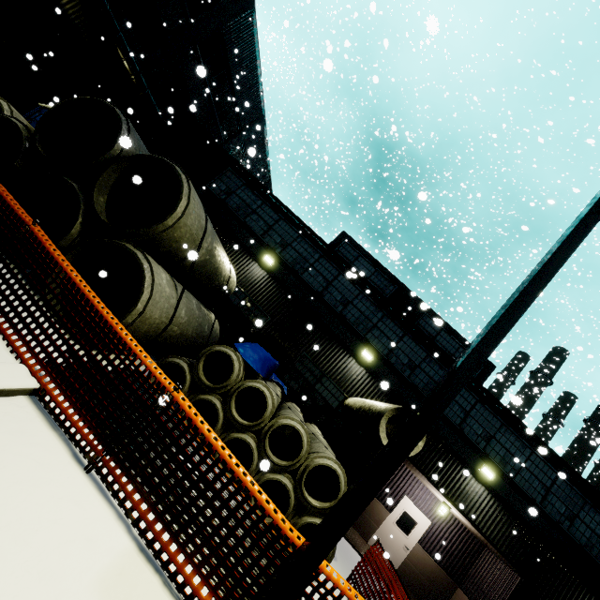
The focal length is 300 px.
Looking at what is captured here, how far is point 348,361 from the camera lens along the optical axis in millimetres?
12484

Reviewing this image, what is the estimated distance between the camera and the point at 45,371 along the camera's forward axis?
354 cm

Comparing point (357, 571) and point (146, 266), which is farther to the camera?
point (357, 571)

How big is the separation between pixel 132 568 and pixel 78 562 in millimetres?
587

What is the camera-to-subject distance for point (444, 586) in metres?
12.2

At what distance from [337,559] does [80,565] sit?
307 inches

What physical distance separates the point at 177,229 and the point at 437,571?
16182mm

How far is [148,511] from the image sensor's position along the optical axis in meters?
3.19

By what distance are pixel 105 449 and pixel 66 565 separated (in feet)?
3.60

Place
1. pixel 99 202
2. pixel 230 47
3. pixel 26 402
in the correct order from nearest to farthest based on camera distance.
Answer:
pixel 26 402 < pixel 99 202 < pixel 230 47

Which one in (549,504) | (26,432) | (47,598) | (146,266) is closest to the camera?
(47,598)

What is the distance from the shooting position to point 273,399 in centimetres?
662

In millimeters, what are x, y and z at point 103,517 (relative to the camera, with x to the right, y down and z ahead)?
(-1982, 2190, 3027)

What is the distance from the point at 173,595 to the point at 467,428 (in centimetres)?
1227

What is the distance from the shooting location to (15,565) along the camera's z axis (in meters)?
2.12

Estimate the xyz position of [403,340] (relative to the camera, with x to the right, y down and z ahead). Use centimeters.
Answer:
(446, 176, 1293)

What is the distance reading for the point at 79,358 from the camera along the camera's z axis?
11.8ft

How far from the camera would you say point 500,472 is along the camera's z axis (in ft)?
37.8

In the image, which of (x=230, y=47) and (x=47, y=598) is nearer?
(x=47, y=598)

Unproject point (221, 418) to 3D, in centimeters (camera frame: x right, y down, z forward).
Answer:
(-167, 254, 641)

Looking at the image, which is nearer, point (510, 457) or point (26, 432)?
point (26, 432)

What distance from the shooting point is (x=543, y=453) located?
5168 millimetres

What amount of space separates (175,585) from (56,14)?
1838 cm
